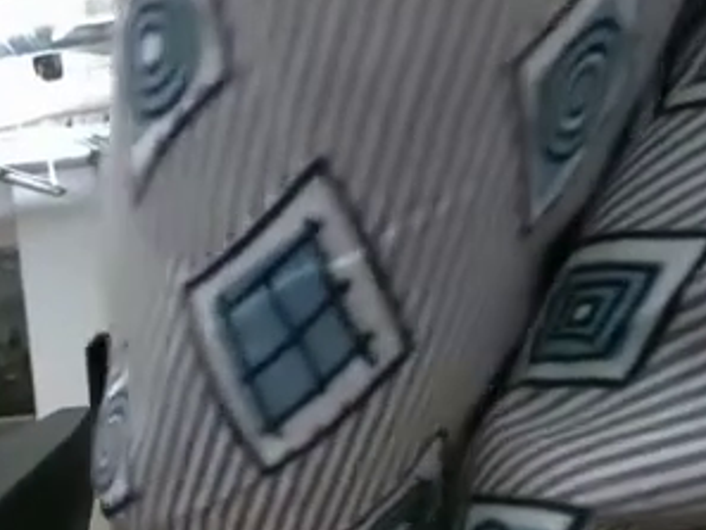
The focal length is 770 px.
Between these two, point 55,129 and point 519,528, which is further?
point 55,129

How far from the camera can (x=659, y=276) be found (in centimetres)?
6.4

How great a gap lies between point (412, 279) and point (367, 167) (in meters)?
0.01

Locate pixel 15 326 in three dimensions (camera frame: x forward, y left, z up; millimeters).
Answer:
(4142, 1900, -345)

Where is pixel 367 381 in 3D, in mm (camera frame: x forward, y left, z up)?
(67, -1, -10)

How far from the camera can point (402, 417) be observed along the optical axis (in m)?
0.07

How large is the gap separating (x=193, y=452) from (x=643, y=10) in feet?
0.17

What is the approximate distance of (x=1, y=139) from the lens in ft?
13.55

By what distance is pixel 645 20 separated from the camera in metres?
0.07

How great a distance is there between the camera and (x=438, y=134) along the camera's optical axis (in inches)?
2.51

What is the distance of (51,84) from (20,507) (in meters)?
4.41

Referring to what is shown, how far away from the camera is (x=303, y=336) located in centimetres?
6.5

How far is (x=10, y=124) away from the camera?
409.1 centimetres

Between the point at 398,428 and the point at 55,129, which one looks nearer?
the point at 398,428

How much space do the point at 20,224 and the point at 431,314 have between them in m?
4.59

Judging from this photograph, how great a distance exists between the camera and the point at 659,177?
0.07 m

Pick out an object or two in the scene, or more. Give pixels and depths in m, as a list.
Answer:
- cloth (341, 464): 0.068 m
